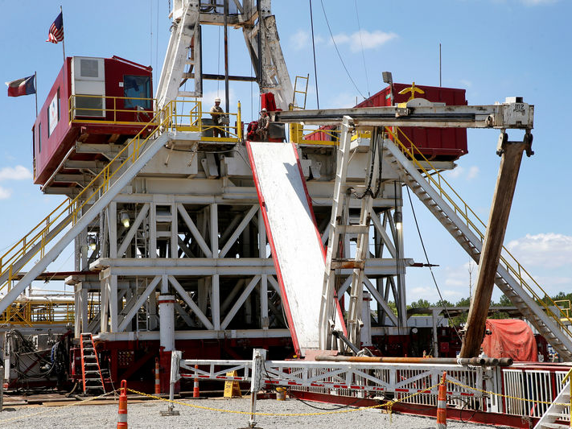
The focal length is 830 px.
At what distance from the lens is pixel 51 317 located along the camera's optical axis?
132ft

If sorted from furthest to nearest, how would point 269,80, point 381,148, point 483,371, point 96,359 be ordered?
1. point 269,80
2. point 96,359
3. point 381,148
4. point 483,371

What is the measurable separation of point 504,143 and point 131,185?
15.5 metres

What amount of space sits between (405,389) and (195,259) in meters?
12.5

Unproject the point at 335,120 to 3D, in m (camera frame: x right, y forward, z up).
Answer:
(1.25, 20.69, 2.35)

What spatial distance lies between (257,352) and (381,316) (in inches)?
577

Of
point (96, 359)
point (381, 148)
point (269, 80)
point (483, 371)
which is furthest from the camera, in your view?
point (269, 80)

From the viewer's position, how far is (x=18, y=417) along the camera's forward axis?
724 inches

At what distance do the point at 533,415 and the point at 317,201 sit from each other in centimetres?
1597

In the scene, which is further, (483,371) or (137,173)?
(137,173)

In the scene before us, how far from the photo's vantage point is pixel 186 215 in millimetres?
27530

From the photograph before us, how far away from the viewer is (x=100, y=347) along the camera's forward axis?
26.0 meters

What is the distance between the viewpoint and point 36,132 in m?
34.2

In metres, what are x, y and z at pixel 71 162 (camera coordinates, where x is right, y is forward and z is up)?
(-7.81, 30.05, 1.87)

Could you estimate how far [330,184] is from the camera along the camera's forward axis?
29.5m

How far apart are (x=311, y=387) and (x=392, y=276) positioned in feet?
32.9

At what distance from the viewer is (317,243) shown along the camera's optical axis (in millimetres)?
23333

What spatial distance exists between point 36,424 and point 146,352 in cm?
921

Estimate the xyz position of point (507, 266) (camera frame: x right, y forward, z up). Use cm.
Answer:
(703, 2637, -164)

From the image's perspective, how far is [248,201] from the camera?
28228 mm

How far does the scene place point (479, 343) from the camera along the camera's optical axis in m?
15.3

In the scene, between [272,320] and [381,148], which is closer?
[381,148]

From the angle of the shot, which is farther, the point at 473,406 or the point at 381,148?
the point at 381,148
